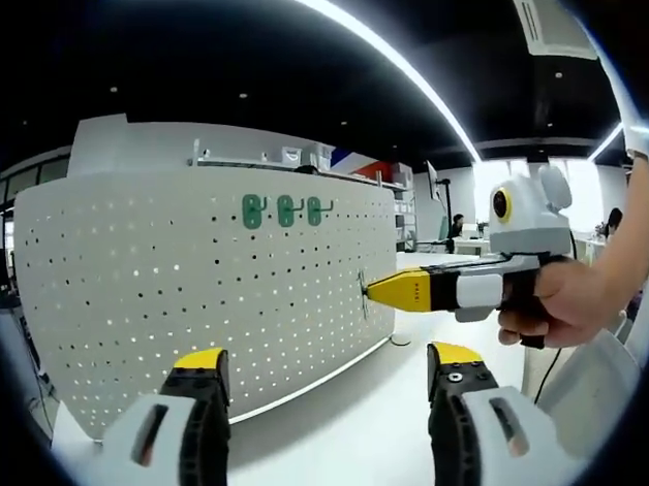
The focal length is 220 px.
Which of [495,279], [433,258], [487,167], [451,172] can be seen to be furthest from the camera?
[451,172]

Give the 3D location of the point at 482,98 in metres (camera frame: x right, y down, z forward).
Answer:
(2.438, -2.277, 2.154)

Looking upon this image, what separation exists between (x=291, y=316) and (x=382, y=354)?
0.870 feet

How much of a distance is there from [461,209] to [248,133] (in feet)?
16.777

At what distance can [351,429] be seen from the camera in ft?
0.759

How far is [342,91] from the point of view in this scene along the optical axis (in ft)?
7.669

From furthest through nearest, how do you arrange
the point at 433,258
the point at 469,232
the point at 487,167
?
the point at 487,167 > the point at 469,232 > the point at 433,258

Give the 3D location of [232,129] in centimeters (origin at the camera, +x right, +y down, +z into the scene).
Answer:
(-126.8, -156.6, 251.9)

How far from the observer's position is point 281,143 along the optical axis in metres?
3.061

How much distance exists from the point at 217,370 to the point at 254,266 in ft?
0.667

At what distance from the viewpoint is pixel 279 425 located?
0.242 metres

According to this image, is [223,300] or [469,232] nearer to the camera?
[223,300]

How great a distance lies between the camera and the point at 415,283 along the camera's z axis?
0.132m

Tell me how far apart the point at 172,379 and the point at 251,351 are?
0.233 meters

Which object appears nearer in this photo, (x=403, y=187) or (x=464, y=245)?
(x=464, y=245)

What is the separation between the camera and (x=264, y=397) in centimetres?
27.6

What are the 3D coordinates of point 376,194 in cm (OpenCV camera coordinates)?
(11.0, -10.3, 44.7)

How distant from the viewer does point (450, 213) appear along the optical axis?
200.2 centimetres

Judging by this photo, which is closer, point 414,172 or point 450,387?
point 450,387

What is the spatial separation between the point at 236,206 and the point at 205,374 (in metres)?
0.217

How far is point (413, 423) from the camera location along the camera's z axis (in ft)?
0.728

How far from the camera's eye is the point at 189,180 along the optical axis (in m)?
0.212

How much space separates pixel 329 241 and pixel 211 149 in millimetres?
2769
